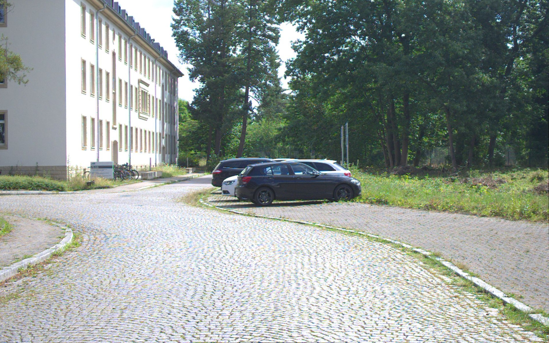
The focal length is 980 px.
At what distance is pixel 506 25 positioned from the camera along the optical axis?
73697 millimetres

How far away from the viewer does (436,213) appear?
2726 cm

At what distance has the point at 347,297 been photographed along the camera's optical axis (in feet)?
35.9

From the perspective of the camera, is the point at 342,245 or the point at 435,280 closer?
the point at 435,280

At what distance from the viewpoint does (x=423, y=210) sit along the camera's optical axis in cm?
2879

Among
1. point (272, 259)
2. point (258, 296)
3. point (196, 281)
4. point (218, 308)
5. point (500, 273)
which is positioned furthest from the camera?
point (272, 259)

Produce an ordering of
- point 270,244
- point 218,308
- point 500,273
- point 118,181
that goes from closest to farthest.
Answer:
point 218,308 → point 500,273 → point 270,244 → point 118,181

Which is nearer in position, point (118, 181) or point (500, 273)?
point (500, 273)

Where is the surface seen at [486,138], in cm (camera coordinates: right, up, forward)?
(1607, 219, 7367)

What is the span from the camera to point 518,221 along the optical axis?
23.8m

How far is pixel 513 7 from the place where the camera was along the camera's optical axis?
76.1m

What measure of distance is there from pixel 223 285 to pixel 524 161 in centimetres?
6681

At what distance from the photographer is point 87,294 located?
1122 centimetres

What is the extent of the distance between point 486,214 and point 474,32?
45804 millimetres

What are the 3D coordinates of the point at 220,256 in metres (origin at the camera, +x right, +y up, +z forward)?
(-0.82, -1.37, 15.31)

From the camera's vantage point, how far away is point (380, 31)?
76188 mm

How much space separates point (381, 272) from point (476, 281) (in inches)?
55.5

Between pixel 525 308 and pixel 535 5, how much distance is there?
68.7 meters

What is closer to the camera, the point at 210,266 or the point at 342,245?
the point at 210,266

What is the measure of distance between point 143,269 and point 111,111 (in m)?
56.4

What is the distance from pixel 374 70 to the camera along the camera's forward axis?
244 feet

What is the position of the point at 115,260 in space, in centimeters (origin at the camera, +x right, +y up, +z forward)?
(-241, -140, 1500)

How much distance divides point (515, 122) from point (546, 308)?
6843 cm
